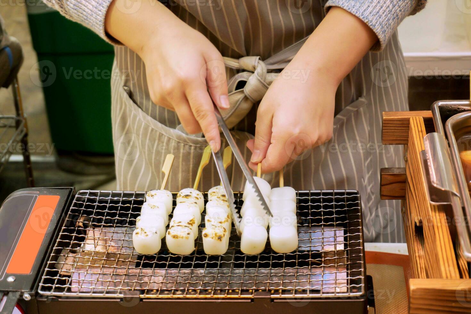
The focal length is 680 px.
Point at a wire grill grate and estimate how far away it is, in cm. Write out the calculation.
Pixel: (199, 273)
Endpoints: (50, 256), (361, 254)
Size in pixels = sqrt((361 - 50)^2 + (256 - 254)^2) = 311 px
True size ≈ 28.0 cm
Distance from the camera = focal length * true size / size in pixels = 680 * 28.0 / 311 = 61.2 cm
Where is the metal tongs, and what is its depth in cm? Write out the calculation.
Pixel: (243, 169)
Endpoints: (215, 106), (239, 235)
Size in pixels = sqrt((239 - 215)^2 + (235 - 106)^2) = 131 px
True size ≈ 12.4 cm
Distance from the camera = focal length * true size / size in pixels = 680 * 12.4 / 131 = 64.4 cm
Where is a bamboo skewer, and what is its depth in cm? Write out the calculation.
Pixel: (202, 165)
Endpoints: (194, 188), (209, 146)
Size in pixels = sqrt((209 - 194)^2 + (188 - 146)^2) = 45 px
True size ≈ 4.8 cm
Distance from the camera = focal length * true size / size in pixels = 680 * 4.8 / 45 = 72.5 cm
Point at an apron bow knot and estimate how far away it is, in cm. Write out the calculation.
Pixel: (253, 80)
Endpoints: (223, 116), (306, 37)
Size in pixels = sqrt((306 - 223)^2 + (116 - 37)^2) = 115 px
True size ≈ 12.4 cm
Distance from the camera = focal length * true size / size in pixels = 680 * 12.4 / 115 = 73.3 cm
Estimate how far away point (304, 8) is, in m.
0.737
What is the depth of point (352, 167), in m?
0.787
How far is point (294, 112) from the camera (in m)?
0.654
